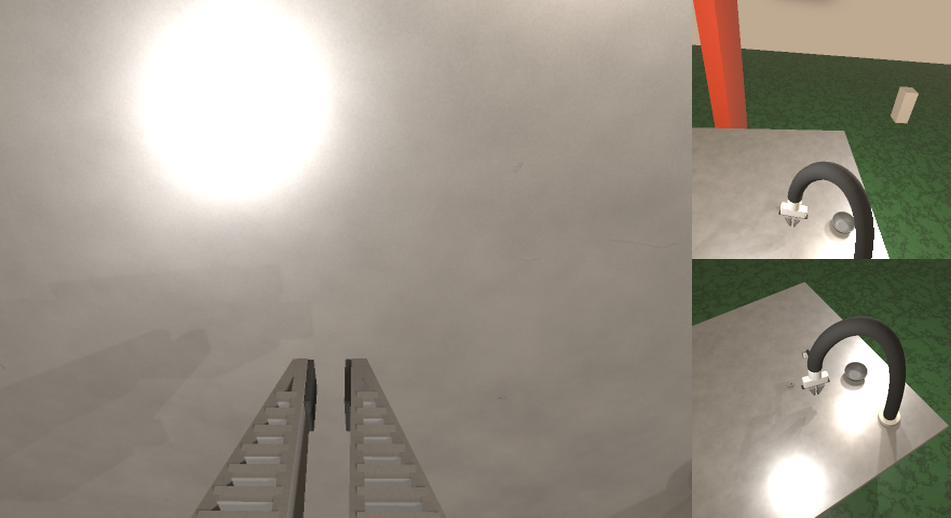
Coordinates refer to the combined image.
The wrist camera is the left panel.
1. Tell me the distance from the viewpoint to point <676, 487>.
about 31.8 cm
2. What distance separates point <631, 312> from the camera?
about 21.7 cm
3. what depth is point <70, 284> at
about 21.5 cm
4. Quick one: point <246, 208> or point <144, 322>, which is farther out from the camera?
point <144, 322>
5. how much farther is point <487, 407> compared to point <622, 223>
about 8.0 cm
